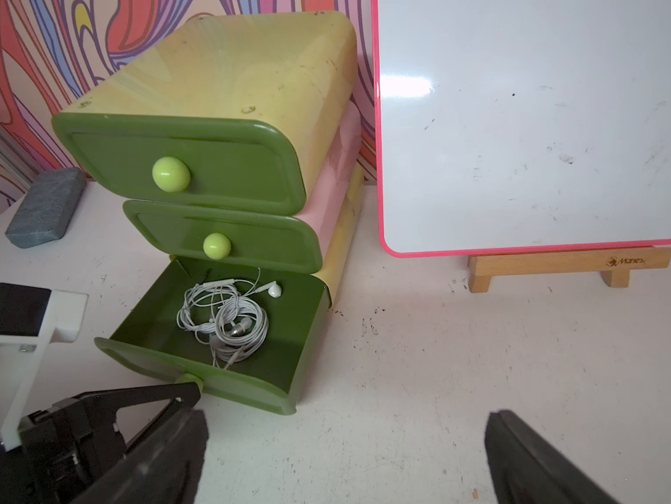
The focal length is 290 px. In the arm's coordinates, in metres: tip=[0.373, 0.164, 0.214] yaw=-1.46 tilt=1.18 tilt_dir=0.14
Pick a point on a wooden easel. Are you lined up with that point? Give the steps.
Wooden easel: at (613, 262)
Where the gripper would land if lowered vertically: (368, 494)
Offset right in the image ≈ 0.262 m
Offset up in the image ≈ 0.178 m
Image right, in the arm's axes = (cos(yaw), sin(yaw)) = (cos(-1.46), sin(-1.46)) = (0.111, -0.994)
Image up, in the arm's axes = (-sin(yaw), cos(yaw)) = (0.994, 0.111)
Move = offset right · image right + offset up · image up = 0.262 · (0.111, -0.994) + 0.178 · (0.994, 0.111) = (0.206, -0.241) m
New position = tip + move = (0.373, 0.164) + (0.206, -0.241) = (0.579, -0.077) m
Distance to move = √(0.206² + (-0.241)²) = 0.317 m
Lined up (within 0.02 m)? 0.317 ≥ 0.02, so no
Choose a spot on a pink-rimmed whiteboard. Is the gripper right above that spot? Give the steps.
Pink-rimmed whiteboard: at (566, 120)
Where the gripper would land if lowered vertically: (368, 494)
Offset right in the image ≈ 0.200 m
Offset up in the image ≈ 0.254 m
Image right, in the arm's axes = (cos(yaw), sin(yaw)) = (cos(-1.46), sin(-1.46)) = (0.111, -0.994)
Image up, in the arm's axes = (-sin(yaw), cos(yaw)) = (0.994, 0.111)
Move = offset right · image right + offset up · image up = 0.200 · (0.111, -0.994) + 0.254 · (0.994, 0.111) = (0.275, -0.171) m
New position = tip + move = (0.373, 0.164) + (0.275, -0.171) = (0.648, -0.007) m
Distance to move = √(0.275² + (-0.171)²) = 0.324 m
Lined up (within 0.02 m)? 0.324 ≥ 0.02, so no
